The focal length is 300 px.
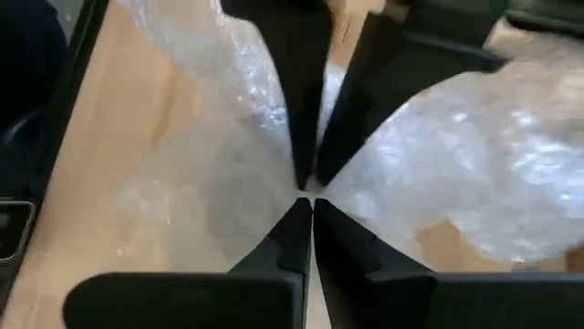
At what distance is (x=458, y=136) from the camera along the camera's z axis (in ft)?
0.689

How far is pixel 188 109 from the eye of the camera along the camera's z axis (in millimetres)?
228

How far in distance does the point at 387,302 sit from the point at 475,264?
0.724 ft

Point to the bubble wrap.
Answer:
(308, 186)

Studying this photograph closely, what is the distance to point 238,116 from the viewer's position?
0.756 feet

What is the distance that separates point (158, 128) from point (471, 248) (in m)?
0.254

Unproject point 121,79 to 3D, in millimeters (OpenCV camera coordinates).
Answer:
(-132, -67, 226)

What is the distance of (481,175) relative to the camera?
0.208m

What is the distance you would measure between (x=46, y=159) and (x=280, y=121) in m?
0.174

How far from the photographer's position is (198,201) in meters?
0.222

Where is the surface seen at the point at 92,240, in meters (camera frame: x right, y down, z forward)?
(-0.145, 0.054, 0.213)

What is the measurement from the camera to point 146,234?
0.708 feet

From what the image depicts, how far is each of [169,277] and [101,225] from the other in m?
0.221

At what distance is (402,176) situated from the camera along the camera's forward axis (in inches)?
7.88

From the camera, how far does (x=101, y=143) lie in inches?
8.68
